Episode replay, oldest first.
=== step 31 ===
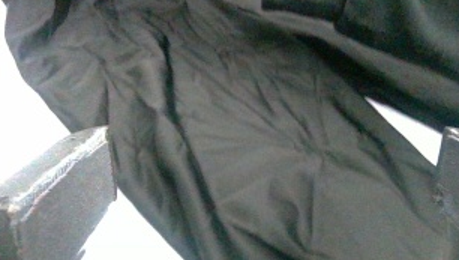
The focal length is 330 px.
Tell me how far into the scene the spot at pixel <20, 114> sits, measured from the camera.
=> Looks like 18.6 centimetres.
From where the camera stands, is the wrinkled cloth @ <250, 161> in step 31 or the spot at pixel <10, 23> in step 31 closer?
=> The closer one is the wrinkled cloth @ <250, 161> in step 31.
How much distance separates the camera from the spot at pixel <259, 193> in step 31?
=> I'd say 17.6 centimetres.
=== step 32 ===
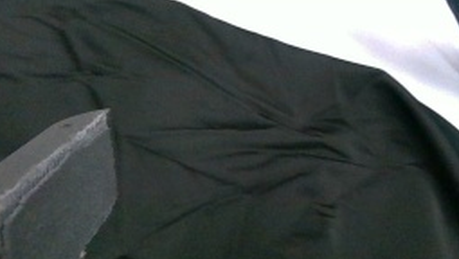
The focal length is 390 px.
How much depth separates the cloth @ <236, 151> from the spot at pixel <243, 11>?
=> Something like 5.5 centimetres.
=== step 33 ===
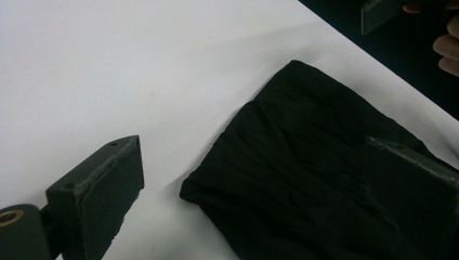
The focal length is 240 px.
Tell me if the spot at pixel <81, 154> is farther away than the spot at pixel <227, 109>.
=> No
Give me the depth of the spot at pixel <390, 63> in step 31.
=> 29.3 centimetres from the camera.
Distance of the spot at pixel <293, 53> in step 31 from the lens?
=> Looks like 27.4 centimetres.
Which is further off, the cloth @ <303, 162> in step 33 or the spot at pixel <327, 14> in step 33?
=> I think the spot at pixel <327, 14> in step 33.
